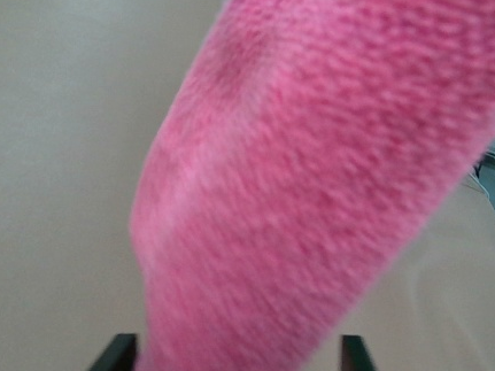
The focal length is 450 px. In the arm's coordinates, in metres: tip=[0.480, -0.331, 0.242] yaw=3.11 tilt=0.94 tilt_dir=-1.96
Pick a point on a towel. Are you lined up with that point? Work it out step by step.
Towel: at (383, 35)
Going straight down, the gripper lands at: (239, 351)
Gap right in the image ≈ -0.014 m (as if seen from straight overhead; perspective puts the point's pixel right of the landing spot)
Gap up in the image ≈ 0.022 m
Image right, in the arm's axes = (cos(yaw), sin(yaw)) = (cos(3.11), sin(3.11)) = (-1.000, 0.032)
Image up, in the arm's axes = (-sin(yaw), cos(yaw)) = (-0.032, -1.000)
Move = gap right × image right + gap up × image up = -0.014 × (-1.000, 0.032) + 0.022 × (-0.032, -1.000) = (0.013, -0.022) m
Goal = tip + move = (0.480, -0.331) + (0.013, -0.022) = (0.493, -0.353) m
Distance to move = √(0.013² + (-0.022)²) = 0.026 m
Lined up (within 0.02 m)? 0.026 ≥ 0.02, so no
